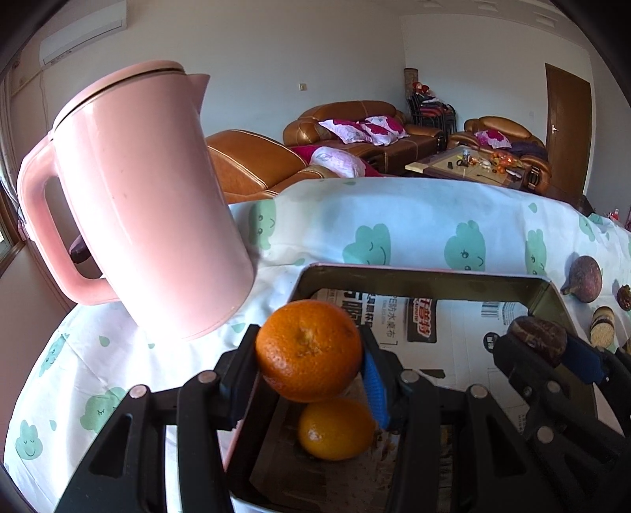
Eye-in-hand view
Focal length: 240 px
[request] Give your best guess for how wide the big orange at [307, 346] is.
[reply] 4 centimetres, roughly.
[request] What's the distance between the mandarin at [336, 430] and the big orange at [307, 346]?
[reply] Just about 5 centimetres.
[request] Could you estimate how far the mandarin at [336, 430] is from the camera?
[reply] Somewhere near 9 centimetres.
